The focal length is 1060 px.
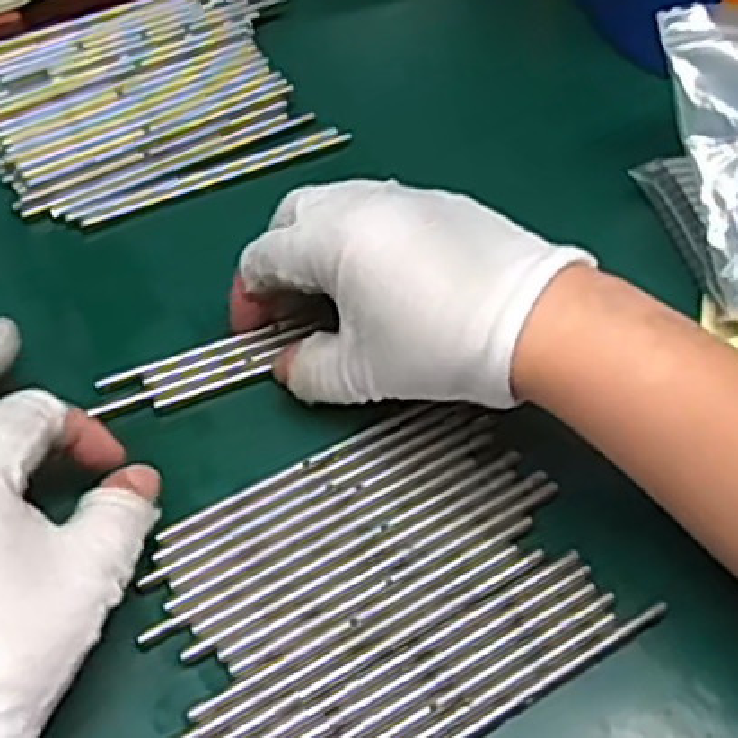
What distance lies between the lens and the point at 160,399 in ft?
1.337

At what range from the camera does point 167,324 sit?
42.7 cm

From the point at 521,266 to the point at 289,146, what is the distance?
0.586 ft

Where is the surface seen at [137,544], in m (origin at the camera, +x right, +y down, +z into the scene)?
(-0.074, 0.056, 0.341)

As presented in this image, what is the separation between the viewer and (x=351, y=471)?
0.393 metres

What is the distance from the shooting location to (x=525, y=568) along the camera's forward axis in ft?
1.233

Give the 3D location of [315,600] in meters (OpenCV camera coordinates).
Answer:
(-0.018, 0.077, 0.364)

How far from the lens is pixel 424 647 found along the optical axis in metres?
0.357

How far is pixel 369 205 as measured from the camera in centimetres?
38.2

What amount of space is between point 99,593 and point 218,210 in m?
0.206

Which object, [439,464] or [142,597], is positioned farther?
[439,464]

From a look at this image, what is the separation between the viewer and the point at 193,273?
445mm

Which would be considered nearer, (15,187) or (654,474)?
(654,474)

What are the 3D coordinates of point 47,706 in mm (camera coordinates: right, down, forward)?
(-90, 94, 301)

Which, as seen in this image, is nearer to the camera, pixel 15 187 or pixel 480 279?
pixel 480 279

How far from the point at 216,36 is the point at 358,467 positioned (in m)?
0.246

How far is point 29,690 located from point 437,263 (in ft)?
0.593

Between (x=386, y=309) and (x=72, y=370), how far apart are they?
13.2 centimetres

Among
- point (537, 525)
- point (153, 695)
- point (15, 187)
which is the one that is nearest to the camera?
point (153, 695)

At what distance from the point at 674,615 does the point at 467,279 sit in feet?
0.452

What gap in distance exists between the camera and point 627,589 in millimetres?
378

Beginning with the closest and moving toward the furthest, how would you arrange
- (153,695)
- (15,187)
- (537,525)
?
(153,695), (537,525), (15,187)

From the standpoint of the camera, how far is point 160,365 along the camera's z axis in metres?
0.416
